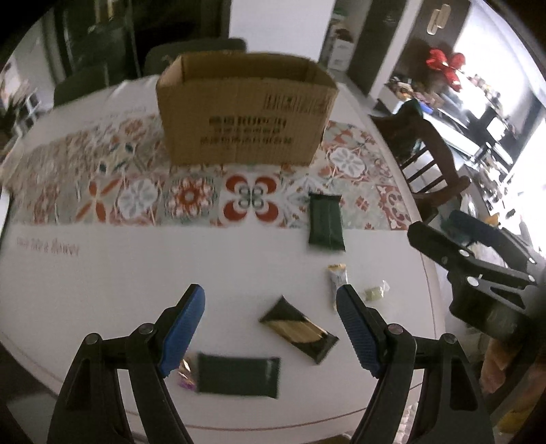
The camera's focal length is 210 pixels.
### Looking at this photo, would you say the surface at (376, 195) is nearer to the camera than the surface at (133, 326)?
no

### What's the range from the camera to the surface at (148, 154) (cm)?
around 31.8cm

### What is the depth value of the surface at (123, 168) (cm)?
around 29.8cm

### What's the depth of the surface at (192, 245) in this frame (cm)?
around 25.5cm

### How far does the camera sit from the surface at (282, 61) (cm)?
around 27.4cm

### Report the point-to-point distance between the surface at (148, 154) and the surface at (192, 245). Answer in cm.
around 21.0cm

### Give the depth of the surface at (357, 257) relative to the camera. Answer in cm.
around 27.8cm

